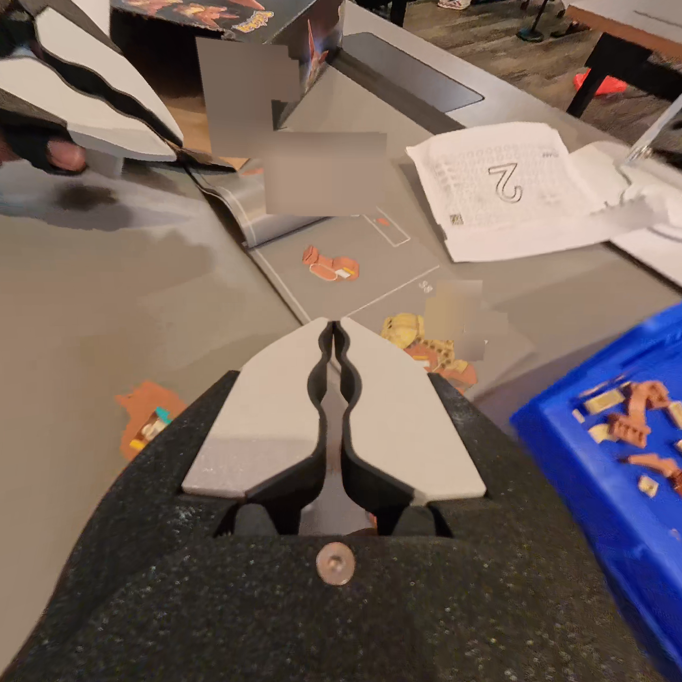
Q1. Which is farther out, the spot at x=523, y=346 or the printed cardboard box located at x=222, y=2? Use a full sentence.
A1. As for the spot at x=523, y=346 and the printed cardboard box located at x=222, y=2, the farther away is the printed cardboard box located at x=222, y=2.

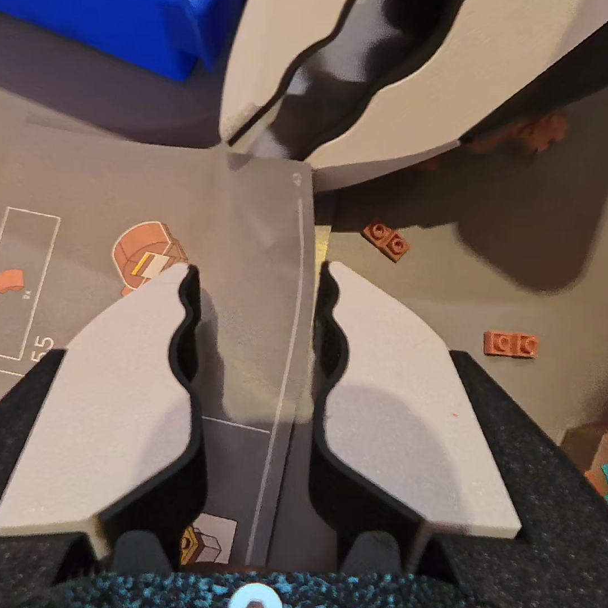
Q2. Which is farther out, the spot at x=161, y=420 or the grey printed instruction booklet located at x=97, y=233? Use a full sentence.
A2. As for the spot at x=161, y=420 and the grey printed instruction booklet located at x=97, y=233, the farther away is the grey printed instruction booklet located at x=97, y=233.

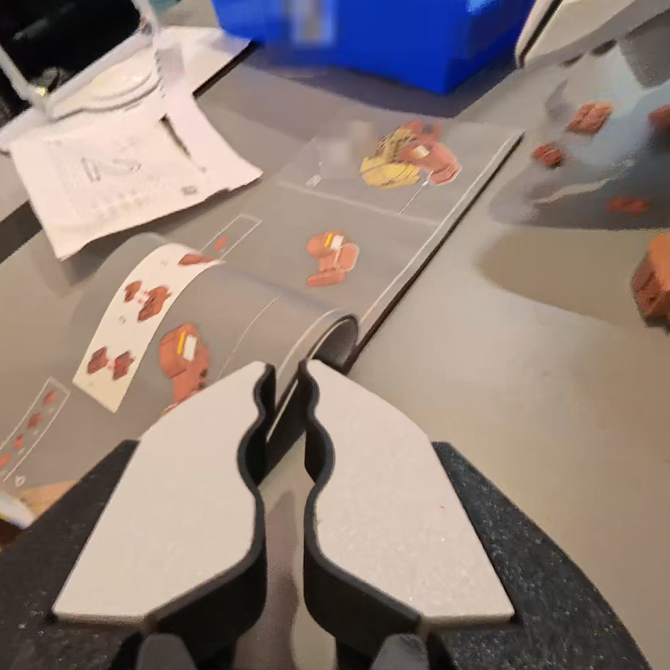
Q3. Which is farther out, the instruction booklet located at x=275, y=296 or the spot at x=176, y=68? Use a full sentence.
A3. As for the instruction booklet located at x=275, y=296 and the spot at x=176, y=68, the farther away is the spot at x=176, y=68.

